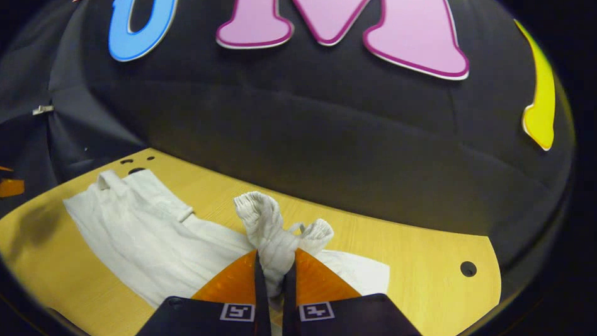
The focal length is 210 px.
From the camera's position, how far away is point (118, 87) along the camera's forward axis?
392mm

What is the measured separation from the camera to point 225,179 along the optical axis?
48.4 centimetres

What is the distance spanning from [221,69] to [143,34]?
0.258 m

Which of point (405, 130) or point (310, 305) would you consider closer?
point (310, 305)

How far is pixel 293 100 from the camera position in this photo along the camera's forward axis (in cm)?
31.1

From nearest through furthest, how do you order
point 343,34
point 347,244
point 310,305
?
point 310,305 < point 343,34 < point 347,244

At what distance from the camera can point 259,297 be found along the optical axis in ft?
0.246

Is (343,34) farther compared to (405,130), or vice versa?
(405,130)

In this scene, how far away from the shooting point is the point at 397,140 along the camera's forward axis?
0.303 metres

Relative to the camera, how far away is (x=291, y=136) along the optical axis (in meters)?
0.359

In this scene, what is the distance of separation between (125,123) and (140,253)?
569 millimetres

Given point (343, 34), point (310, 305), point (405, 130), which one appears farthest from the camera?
point (405, 130)

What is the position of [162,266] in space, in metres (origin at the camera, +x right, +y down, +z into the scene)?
(-0.197, 0.173, 0.218)

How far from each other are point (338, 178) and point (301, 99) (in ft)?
0.600

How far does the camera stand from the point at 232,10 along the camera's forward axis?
217mm

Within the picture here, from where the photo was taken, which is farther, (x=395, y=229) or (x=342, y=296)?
(x=395, y=229)

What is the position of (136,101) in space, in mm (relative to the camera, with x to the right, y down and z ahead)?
(-458, -218, 410)

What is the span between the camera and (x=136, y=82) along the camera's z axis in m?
0.362

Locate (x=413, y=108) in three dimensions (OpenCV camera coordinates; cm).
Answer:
(18.0, -9.9, 26.2)

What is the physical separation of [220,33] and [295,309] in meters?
0.390

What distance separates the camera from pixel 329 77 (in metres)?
0.272

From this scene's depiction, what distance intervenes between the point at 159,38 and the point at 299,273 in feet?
1.616

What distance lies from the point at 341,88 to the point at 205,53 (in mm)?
253
